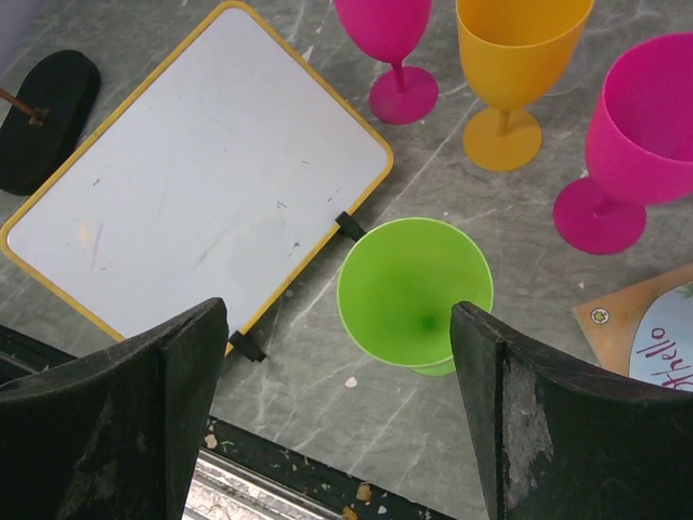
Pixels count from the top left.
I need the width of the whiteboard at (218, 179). About 20.8 cm.
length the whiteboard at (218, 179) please close to 29.5 cm
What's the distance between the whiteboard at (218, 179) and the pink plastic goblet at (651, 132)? Straight line: 33.8 cm.
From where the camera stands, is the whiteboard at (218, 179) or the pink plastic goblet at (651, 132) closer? The pink plastic goblet is closest.
